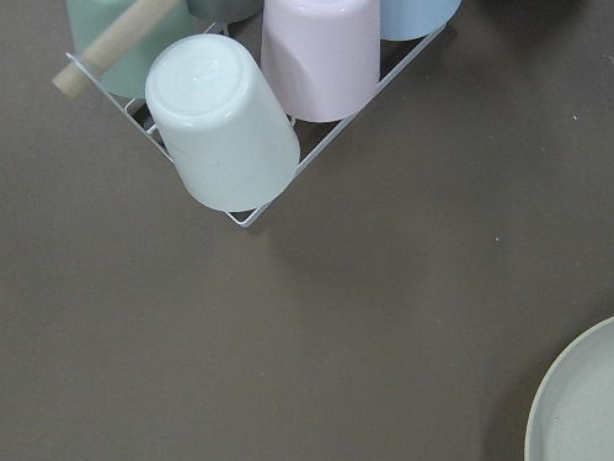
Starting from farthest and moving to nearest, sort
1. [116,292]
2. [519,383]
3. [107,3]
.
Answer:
[116,292], [519,383], [107,3]

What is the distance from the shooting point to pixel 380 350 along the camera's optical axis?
40.4 cm

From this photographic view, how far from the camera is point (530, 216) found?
414 millimetres

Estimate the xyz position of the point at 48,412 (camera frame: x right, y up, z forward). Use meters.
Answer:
(-0.183, -0.129, 0.409)

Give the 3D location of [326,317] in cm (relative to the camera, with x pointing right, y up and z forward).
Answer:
(1.4, -6.2, 41.0)

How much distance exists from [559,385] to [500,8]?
11.26 inches

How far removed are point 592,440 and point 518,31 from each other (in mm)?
304

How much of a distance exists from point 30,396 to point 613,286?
0.424 meters

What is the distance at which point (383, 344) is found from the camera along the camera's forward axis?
40.5 centimetres

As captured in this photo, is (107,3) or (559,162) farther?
(559,162)

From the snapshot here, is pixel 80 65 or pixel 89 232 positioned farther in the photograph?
pixel 89 232

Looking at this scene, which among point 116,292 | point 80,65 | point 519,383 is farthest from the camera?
point 116,292

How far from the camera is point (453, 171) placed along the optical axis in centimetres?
42.3

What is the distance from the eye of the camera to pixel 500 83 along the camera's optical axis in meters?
0.433

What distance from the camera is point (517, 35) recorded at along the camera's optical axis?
0.438 metres

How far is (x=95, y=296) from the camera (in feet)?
1.381

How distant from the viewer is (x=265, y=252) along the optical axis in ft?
1.379

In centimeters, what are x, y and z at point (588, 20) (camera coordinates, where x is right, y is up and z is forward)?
(21.7, 16.2, 43.8)

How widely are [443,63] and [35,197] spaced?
1.066 ft

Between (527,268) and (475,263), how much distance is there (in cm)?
3.7

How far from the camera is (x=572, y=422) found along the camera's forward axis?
386mm

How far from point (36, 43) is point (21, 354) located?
0.238m
